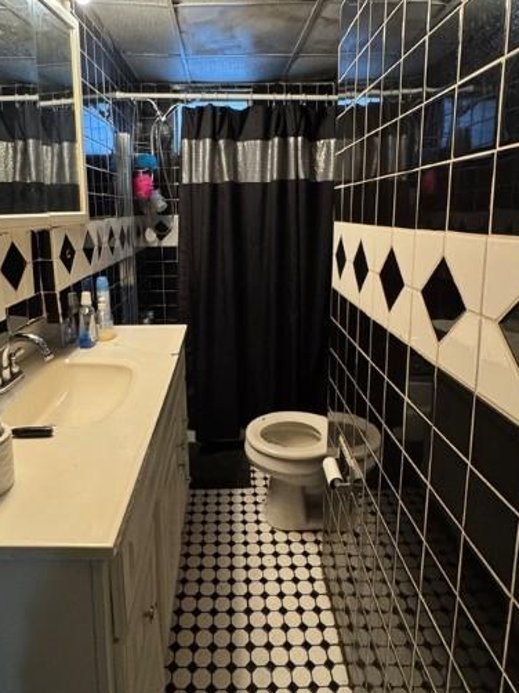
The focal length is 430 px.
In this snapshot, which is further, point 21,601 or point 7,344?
point 7,344

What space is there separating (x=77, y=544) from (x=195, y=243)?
1886 millimetres

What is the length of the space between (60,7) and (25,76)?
12.8 inches

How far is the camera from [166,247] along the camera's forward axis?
2.64 metres

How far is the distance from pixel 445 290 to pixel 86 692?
858 millimetres

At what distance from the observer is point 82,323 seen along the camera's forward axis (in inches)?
57.1

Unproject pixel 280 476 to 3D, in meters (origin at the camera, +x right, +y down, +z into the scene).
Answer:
(0.07, 0.50, 1.83)

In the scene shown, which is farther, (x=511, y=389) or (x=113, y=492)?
(x=113, y=492)

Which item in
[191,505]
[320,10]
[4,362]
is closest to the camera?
[4,362]

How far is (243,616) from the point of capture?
1.61 meters

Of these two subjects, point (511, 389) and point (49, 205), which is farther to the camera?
point (49, 205)

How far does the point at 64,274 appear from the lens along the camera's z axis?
4.62 ft

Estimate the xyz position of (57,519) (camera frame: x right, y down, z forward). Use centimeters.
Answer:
(-32, 27, 71)

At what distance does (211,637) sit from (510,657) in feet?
3.78

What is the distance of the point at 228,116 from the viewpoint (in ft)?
7.12

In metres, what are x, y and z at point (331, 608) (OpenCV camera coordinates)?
(0.23, 0.87, 1.66)

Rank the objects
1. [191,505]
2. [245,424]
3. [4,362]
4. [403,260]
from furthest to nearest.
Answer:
[245,424] > [191,505] > [4,362] > [403,260]

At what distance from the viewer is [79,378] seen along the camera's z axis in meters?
1.31

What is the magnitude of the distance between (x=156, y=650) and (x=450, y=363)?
3.15 ft

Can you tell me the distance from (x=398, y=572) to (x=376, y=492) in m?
0.17

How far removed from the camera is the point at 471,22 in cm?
58

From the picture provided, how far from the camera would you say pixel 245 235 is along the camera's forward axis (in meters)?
2.36

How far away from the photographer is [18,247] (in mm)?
1119
